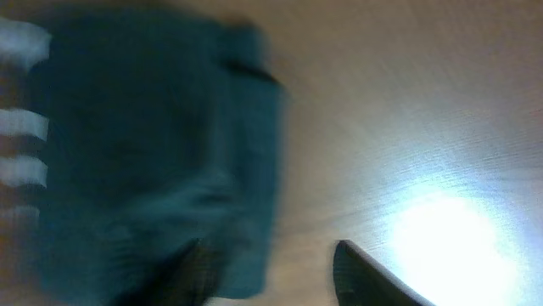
(1) How far must you still advance to be level with the garment near (153, 92)?
Solution: 13.6 centimetres
(2) I'm trying to aim at the garment near (153, 92) — tell me the sideways and up/down shift.
Solution: 8.8 centimetres to the left; 2.6 centimetres up
